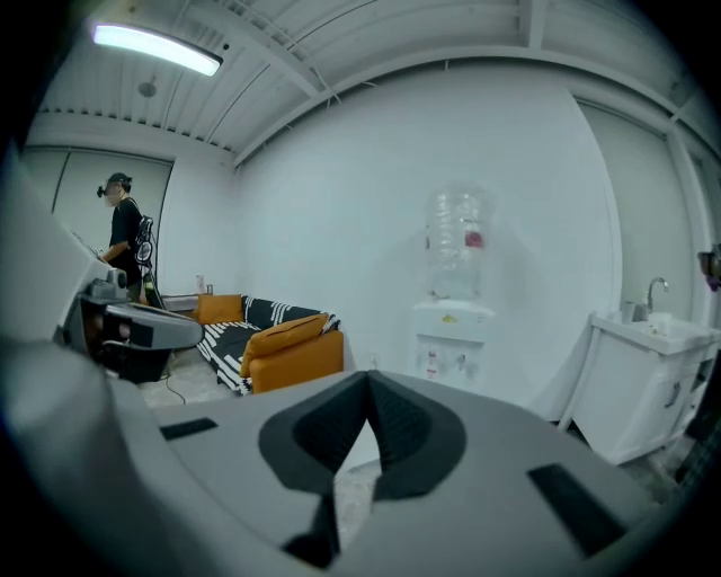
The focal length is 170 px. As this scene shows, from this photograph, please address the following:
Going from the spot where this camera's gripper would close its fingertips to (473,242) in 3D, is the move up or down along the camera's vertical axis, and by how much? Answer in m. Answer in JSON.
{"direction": "up", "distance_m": 0.211}

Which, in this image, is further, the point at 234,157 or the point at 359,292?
the point at 234,157

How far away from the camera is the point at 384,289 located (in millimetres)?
1060

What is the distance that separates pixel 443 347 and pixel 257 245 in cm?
214.1

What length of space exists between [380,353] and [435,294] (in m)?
0.63

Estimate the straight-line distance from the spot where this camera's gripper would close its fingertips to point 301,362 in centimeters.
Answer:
94.0

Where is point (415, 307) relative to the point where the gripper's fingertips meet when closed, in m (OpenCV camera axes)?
(0.196, 0.023, 0.523)

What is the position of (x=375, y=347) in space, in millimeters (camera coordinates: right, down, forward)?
(70, 411, 1117)

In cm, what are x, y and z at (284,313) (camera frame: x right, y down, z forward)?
(-75.3, 24.8, 148.4)

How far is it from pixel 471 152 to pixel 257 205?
2.31 m

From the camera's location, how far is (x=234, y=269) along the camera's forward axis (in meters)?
2.19

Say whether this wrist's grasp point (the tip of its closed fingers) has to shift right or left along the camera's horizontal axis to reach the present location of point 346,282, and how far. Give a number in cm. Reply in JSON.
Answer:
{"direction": "left", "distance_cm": 12.8}

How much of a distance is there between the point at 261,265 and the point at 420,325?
184.3 centimetres

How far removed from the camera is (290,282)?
1.51m

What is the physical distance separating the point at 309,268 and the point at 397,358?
0.97 metres

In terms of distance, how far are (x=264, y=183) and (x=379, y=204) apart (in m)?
1.76

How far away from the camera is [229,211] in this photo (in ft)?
7.05

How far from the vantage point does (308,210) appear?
1353mm

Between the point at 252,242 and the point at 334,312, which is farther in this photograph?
the point at 252,242

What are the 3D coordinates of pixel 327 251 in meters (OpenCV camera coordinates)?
(-0.292, -0.271, 1.268)

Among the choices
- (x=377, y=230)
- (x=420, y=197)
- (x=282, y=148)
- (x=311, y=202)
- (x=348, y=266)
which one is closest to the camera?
(x=420, y=197)

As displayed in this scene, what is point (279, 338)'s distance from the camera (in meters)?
0.78

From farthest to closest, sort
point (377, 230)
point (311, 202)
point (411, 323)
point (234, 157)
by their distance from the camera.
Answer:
point (234, 157) → point (311, 202) → point (377, 230) → point (411, 323)

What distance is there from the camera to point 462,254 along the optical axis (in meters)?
0.55

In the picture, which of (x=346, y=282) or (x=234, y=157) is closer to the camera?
(x=346, y=282)

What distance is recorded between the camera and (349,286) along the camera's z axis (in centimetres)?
118.6

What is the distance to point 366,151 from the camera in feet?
3.47
